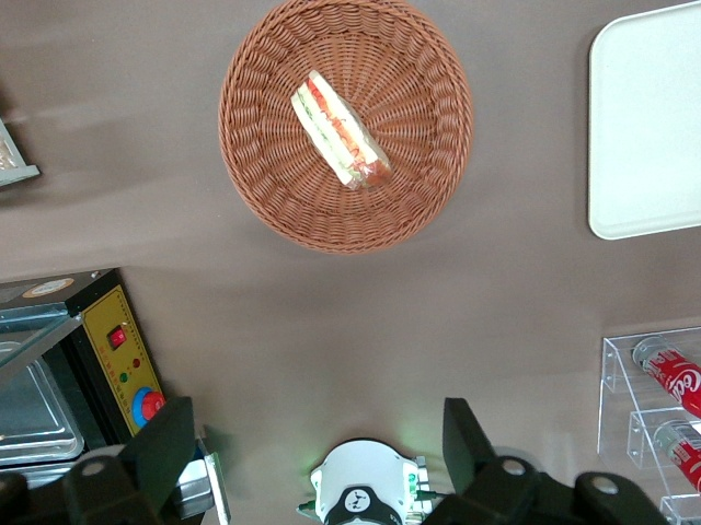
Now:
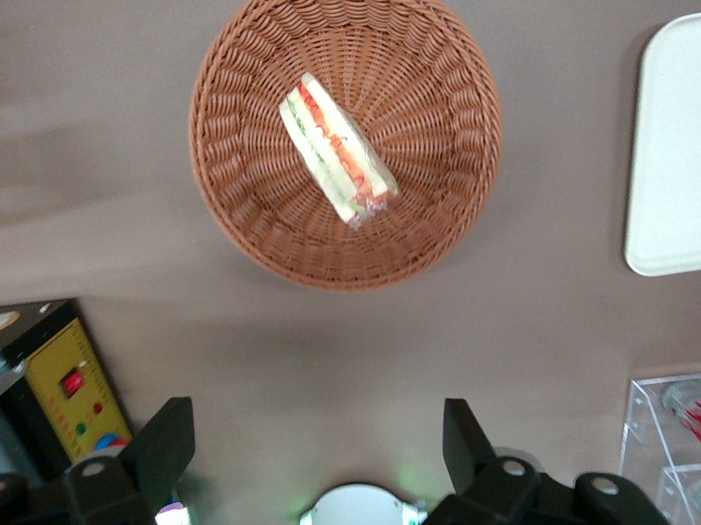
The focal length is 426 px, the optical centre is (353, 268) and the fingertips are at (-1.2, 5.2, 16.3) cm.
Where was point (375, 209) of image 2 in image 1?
[368, 173]
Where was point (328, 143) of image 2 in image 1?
[330, 124]
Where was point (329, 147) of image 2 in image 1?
[331, 127]
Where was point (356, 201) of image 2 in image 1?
[353, 168]
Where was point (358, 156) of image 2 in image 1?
[354, 133]
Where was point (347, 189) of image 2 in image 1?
[346, 159]
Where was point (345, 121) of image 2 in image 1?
[344, 107]
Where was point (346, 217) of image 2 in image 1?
[345, 180]
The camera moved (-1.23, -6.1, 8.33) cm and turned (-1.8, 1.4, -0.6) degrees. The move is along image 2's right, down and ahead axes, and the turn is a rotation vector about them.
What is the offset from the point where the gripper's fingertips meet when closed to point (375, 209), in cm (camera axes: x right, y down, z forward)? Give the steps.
In image 1: (368, 173)
Lens distortion: small
Corrected for the turn = (368, 173) rotated by (1.8, -1.4, 0.6) degrees = (359, 159)
Disparity in y = 159 - 209 = -50 px
Pixels from centre = 159 - 268 = -109 px
Depth = (focal length * move down - pixels from centre * move ahead) / disparity = (426 * (-6.1) - (-109) * 8.33) / (-50) = (-2598.6 - (-907.97)) / (-50) = -1690.63 / (-50) = 33.8 cm
Right of the camera = (x - centre x) * depth / focal length = (375 - 353) * 33.8 / 426 = 1.7 cm
Down from the camera = (y - centre y) * depth / focal length = (209 - 268) * 33.8 / 426 = -4.7 cm
From the fingertips = (right, down, depth) - fingertips = (1.7, -4.7, 33.8) - (-1.2, 5.2, 16.3) = (2.9, -9.9, 17.5) cm
Is that point where the fingertips would close? no
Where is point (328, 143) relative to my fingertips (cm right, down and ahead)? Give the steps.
In image 1: (330, 124)
Lens distortion: small
Corrected for the turn = (330, 124) rotated by (1.8, -1.4, 0.6) degrees = (321, 108)
Disparity in y = 108 - 143 = -35 px
Pixels from centre = 108 - 268 = -160 px
Depth = (focal length * move down - pixels from centre * move ahead) / disparity = (426 * (-6.1) - (-160) * 8.33) / (-35) = (-2598.6 - (-1332.8)) / (-35) = -1265.8 / (-35) = 36.2 cm
Right of the camera = (x - centre x) * depth / focal length = (328 - 353) * 36.2 / 426 = -2.1 cm
Down from the camera = (y - centre y) * depth / focal length = (143 - 268) * 36.2 / 426 = -10.6 cm
From the fingertips = (right, down, depth) - fingertips = (-2.1, -10.6, 36.2) - (-1.2, 5.2, 16.3) = (-0.9, -15.8, 19.9) cm
Is that point where the fingertips would close? no
